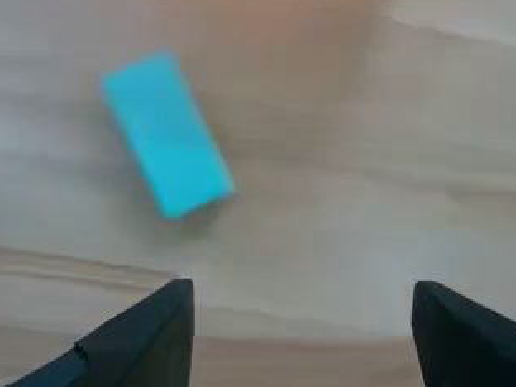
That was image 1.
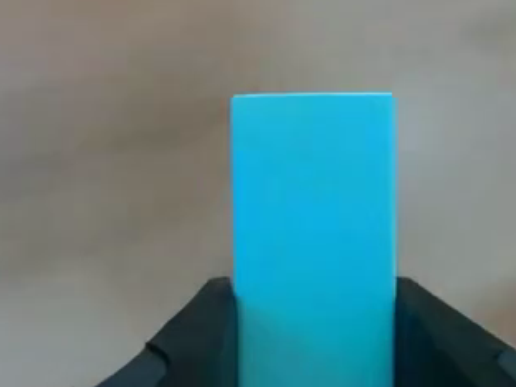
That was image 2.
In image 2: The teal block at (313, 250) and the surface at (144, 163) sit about 6 cm from each other.
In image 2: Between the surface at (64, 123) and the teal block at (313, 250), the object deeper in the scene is the surface at (64, 123).
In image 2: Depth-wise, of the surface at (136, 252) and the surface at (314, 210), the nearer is the surface at (314, 210).
